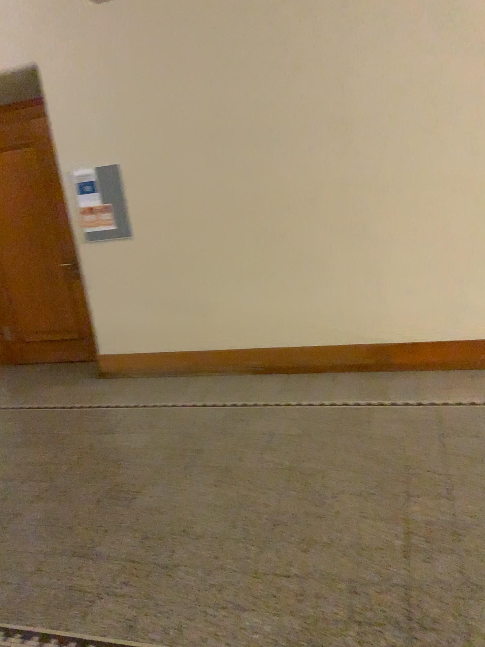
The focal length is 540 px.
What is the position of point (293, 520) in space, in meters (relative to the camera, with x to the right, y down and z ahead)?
(0.24, 0.96, 2.52)

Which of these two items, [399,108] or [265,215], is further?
[265,215]

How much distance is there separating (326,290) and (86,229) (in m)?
2.12

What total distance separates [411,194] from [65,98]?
287cm

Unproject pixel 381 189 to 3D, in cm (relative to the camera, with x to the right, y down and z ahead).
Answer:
(101, -91, 385)

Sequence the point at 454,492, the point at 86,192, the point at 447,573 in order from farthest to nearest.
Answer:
the point at 86,192, the point at 454,492, the point at 447,573

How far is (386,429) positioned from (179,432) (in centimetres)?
135

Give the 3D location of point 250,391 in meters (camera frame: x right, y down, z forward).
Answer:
(0.07, 0.58, 4.14)

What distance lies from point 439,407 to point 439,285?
36.9 inches

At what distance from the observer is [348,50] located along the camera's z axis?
3670mm

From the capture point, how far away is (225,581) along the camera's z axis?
7.16 feet

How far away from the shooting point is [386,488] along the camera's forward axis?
2.67 meters

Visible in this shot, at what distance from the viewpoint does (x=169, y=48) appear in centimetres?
403

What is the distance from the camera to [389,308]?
4.07 metres

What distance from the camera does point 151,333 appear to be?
474 cm

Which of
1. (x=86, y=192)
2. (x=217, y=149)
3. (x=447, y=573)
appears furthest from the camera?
(x=86, y=192)

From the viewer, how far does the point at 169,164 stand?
427 cm

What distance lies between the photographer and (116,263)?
4.65 metres

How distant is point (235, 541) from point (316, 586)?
0.46 metres

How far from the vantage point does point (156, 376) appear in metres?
4.71

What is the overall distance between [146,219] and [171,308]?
0.77m

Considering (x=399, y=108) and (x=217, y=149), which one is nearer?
(x=399, y=108)

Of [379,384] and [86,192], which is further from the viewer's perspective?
[86,192]
